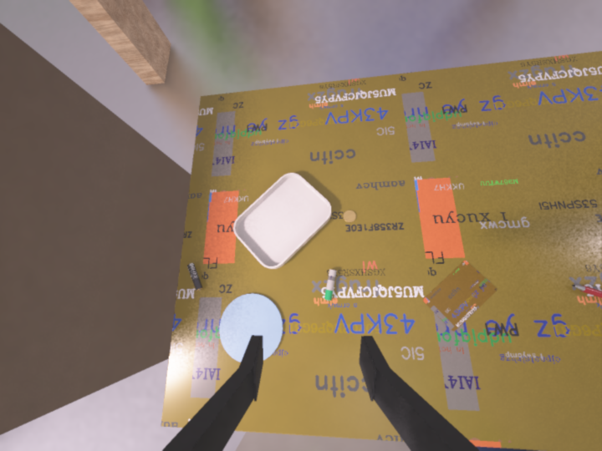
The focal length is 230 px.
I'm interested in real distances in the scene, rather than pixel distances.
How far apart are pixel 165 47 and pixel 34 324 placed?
161.7 centimetres

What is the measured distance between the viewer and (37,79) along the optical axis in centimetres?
38.8

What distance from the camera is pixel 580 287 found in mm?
300

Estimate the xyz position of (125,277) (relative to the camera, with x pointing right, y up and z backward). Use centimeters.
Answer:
(-41.1, -12.2, -54.1)

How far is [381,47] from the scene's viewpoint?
1.227 m

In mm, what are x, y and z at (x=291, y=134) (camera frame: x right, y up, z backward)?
(-17, 165, -420)

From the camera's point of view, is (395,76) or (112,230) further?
(112,230)

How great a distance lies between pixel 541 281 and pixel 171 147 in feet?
4.771

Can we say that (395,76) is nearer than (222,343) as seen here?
No

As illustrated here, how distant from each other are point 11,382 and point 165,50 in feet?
5.520

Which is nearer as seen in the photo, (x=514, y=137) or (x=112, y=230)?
(x=514, y=137)

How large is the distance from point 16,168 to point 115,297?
29.6 centimetres

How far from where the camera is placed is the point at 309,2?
4.511ft

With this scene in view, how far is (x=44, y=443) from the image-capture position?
0.937 metres

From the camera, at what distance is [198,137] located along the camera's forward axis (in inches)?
17.47

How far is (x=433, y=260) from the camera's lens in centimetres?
33.6

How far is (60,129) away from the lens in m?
0.420
